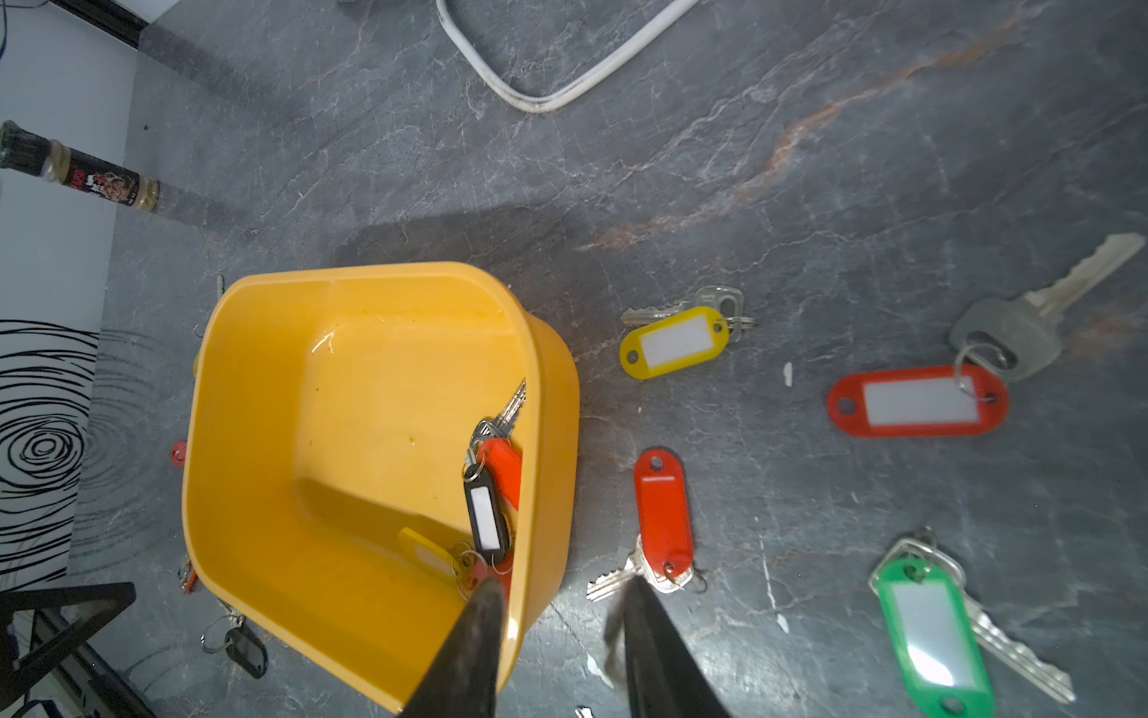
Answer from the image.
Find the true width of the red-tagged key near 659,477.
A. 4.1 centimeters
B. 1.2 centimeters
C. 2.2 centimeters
C
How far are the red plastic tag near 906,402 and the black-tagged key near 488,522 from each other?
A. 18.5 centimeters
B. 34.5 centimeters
A
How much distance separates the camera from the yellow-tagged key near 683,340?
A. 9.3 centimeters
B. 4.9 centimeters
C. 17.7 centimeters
C
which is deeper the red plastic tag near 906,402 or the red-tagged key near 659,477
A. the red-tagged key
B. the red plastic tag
A
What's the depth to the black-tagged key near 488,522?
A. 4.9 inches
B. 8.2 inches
B
